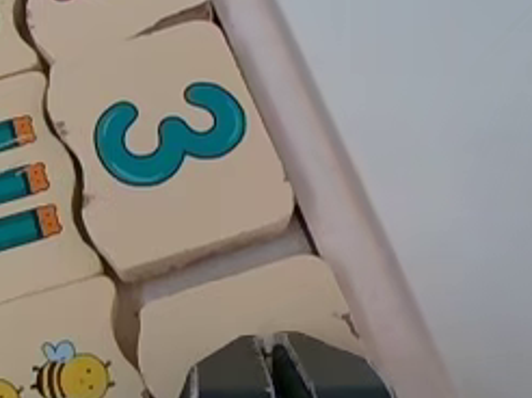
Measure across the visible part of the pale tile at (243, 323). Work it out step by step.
Actual span ≈ 2.7 cm
Endpoints: (140, 353), (339, 296)
Span in the image = √((339 - 140)² + (353 - 296)²) = 207 px
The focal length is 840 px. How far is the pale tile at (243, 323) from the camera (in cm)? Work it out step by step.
Distance from the camera = focal length · actual span / span in the image = 840 · 2.7 / 207 = 11.0 cm
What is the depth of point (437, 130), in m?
0.121
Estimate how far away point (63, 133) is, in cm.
11.9
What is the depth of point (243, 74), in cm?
12.5
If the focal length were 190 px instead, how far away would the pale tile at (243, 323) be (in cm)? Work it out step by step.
Distance from the camera = focal length · actual span / span in the image = 190 · 2.7 / 207 = 2.5 cm
